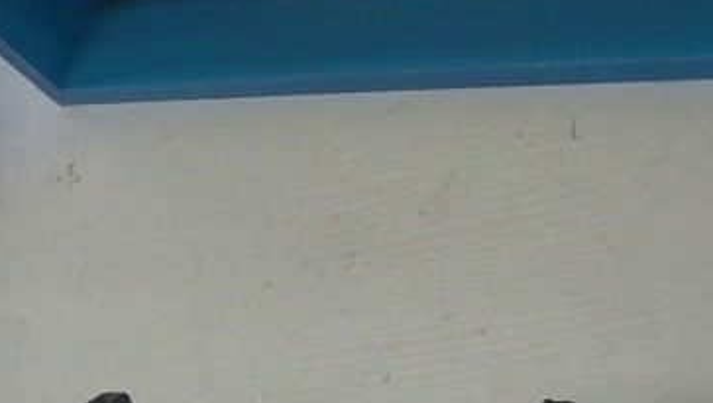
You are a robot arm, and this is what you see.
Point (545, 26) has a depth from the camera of 0.351 metres.
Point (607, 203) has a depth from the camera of 0.311 metres.
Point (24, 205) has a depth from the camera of 0.445 metres.
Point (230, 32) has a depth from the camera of 0.428 metres.
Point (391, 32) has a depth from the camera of 0.383 metres.
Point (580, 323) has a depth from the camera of 0.292 metres.
